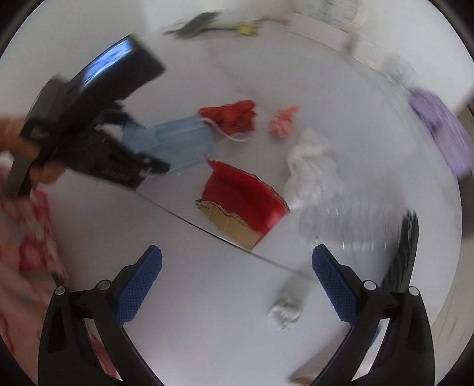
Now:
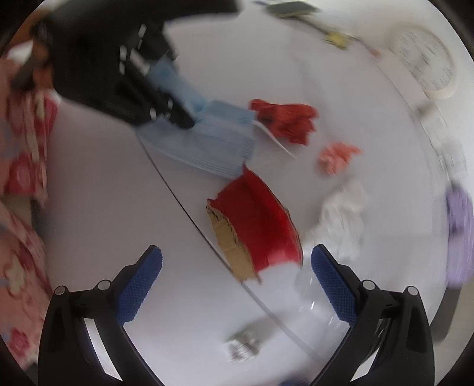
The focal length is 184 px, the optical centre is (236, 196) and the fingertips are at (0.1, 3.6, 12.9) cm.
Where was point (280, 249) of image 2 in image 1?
[272, 212]
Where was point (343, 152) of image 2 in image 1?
[285, 115]
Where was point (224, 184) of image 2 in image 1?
[204, 185]
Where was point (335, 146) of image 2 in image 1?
[277, 115]
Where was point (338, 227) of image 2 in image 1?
[310, 172]
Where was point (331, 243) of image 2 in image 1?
[311, 187]
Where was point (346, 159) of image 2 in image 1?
[290, 119]
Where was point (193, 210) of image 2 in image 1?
[187, 214]
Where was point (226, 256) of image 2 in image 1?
[228, 234]
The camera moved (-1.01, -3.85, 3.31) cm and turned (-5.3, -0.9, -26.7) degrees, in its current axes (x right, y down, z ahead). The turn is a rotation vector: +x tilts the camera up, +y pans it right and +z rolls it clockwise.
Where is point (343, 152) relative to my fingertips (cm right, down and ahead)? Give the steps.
In image 1: (285, 115)
Lens distortion: significant, but it mostly cancels in the depth
Corrected for the turn = (285, 115) rotated by (5.3, 0.9, 26.7) degrees = (327, 127)
Disparity in y = 127 − 152 = -25 px
Pixels from centre = 127 − 196 = -69 px
Depth = (focal length × move down − pixels from centre × move ahead) ÷ disparity = (184 × (-3.85) − (-69) × 3.31) ÷ (-25) = (-708.4 − (-228.39)) ÷ (-25) = -480.01 ÷ (-25) = 19.2 cm
Right of the camera ≈ 13.1 cm
Down from the camera ≈ -5.4 cm
Offset = (right, down, depth) − fingertips = (13.1, -5.4, 19.2) − (0.1, 3.6, 12.9) = (13.0, -9.0, 6.3) cm
Between the fingers? no
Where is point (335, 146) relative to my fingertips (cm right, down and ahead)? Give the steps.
In image 1: (277, 115)
Lens distortion: significant, but it mostly cancels in the depth
Corrected for the turn = (277, 115) rotated by (5.3, 0.9, 26.7) degrees = (319, 123)
Disparity in y = 123 − 146 = -23 px
Pixels from centre = 123 − 196 = -73 px
Depth = (focal length × move down − pixels from centre × move ahead) ÷ disparity = (184 × (-3.85) − (-73) × 3.31) ÷ (-23) = (-708.4 − (-241.63)) ÷ (-23) = -466.77 ÷ (-23) = 20.3 cm
Right of the camera ≈ 12.7 cm
Down from the camera ≈ -6.3 cm
Offset = (right, down, depth) − fingertips = (12.7, -6.3, 20.3) − (0.1, 3.6, 12.9) = (12.6, -9.9, 7.4) cm
Between the fingers? no
